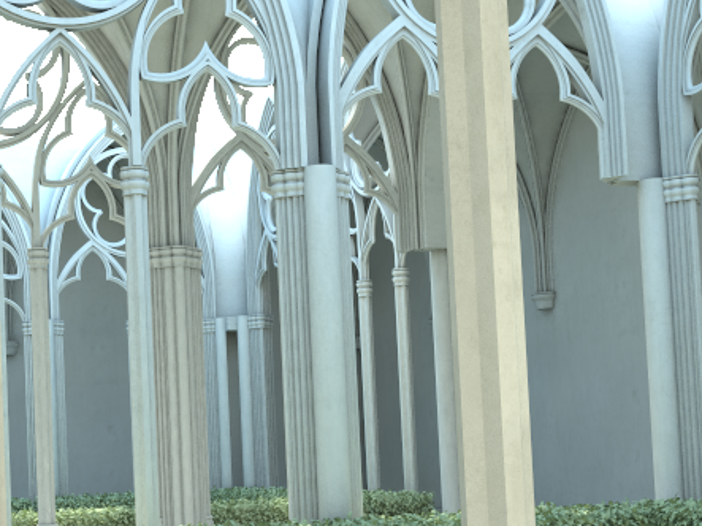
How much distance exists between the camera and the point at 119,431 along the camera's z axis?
29.3 m

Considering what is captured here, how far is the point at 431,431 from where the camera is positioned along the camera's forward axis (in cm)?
2842

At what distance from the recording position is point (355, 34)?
18.5 metres

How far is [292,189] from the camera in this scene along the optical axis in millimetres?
12722

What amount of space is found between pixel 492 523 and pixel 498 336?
488 mm

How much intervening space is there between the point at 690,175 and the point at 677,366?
6.13 feet

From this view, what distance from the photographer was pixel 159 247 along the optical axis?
16935 millimetres

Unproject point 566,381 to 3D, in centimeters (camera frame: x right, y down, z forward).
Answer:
(359, 199, 2390)

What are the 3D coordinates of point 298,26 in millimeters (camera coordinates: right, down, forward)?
(-495, -2186, 13242)

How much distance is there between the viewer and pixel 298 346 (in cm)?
1258

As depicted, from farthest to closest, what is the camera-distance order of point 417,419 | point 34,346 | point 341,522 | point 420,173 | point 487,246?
point 417,419 → point 420,173 → point 34,346 → point 341,522 → point 487,246

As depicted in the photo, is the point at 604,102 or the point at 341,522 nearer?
the point at 341,522

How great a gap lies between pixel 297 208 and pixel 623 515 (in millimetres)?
3958

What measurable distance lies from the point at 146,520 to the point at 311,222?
3.01 metres

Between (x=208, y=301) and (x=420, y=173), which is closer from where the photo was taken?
(x=420, y=173)

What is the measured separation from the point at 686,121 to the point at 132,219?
18.6ft

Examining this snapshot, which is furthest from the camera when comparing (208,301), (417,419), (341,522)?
(417,419)

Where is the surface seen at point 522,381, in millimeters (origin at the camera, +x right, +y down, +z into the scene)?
(454, 317, 3792)

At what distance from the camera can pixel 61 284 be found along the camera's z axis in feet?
82.1

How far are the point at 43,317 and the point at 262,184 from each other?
3315 millimetres

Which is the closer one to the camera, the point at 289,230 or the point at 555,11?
the point at 289,230

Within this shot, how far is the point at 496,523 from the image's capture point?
3668mm

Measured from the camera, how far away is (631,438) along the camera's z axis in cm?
2216
